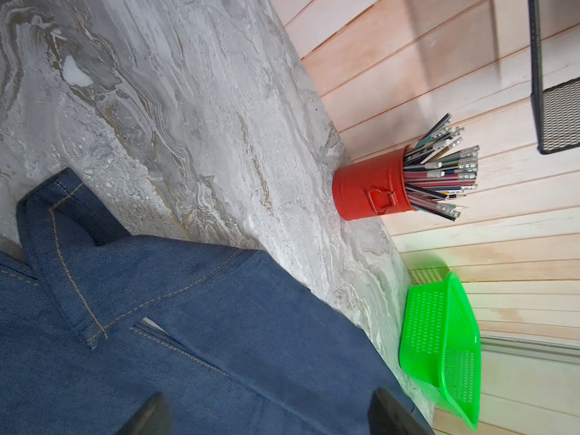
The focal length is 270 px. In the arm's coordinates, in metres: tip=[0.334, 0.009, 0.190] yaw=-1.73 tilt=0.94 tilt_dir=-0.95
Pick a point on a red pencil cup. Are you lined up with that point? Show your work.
Red pencil cup: pixel (369, 190)
Where the gripper would land if it went straight down: (112, 342)
Error right in the picture: about 0.318 m
Error up in the picture: about 0.178 m
Picture right, in the arm's axes = (cos(yaw), sin(yaw)) = (cos(-1.73), sin(-1.73)) = (-0.159, -0.987)
Picture up, in the arm's axes = (-sin(yaw), cos(yaw)) = (0.987, -0.159)
Move = error right * picture right + error up * picture up = 0.318 * (-0.159, -0.987) + 0.178 * (0.987, -0.159) = (0.125, -0.342) m
New position = tip + move = (0.334, 0.009) + (0.125, -0.342) = (0.459, -0.333) m
Length of the move = sqrt(0.125^2 + (-0.342)^2) = 0.364 m
Lined up (within 0.02 m)? 0.364 >= 0.02, so no
